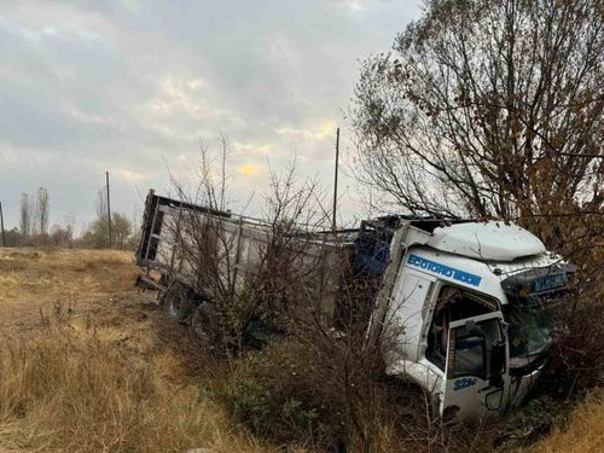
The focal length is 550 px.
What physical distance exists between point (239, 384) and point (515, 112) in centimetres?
467

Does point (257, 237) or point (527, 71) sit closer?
point (257, 237)

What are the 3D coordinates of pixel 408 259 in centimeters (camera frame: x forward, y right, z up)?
(724, 139, -42)

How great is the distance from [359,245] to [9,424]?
4953mm

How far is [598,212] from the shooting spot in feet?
13.8

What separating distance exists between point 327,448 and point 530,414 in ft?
7.84

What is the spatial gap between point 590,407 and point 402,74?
8881 mm

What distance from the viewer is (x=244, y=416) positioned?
6778mm

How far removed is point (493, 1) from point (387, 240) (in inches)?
321

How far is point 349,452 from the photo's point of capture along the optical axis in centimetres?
584

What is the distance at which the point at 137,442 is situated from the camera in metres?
5.19

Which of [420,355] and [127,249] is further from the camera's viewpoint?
[127,249]

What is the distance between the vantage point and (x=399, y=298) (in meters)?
7.11

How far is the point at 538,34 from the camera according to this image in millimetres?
12528

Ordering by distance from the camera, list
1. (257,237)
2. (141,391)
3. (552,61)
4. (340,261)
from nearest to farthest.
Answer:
(141,391)
(340,261)
(257,237)
(552,61)

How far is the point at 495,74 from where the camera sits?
13007 mm

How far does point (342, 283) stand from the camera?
8.00 meters

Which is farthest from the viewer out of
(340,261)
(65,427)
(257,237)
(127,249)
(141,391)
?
(127,249)

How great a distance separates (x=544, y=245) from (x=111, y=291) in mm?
12903

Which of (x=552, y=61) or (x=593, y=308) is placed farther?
(x=552, y=61)

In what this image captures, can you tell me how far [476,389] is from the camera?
6.29m

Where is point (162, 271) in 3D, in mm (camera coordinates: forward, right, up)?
(11418, -2928, -938)

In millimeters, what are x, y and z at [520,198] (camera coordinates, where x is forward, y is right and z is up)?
(5389, 2087, 266)
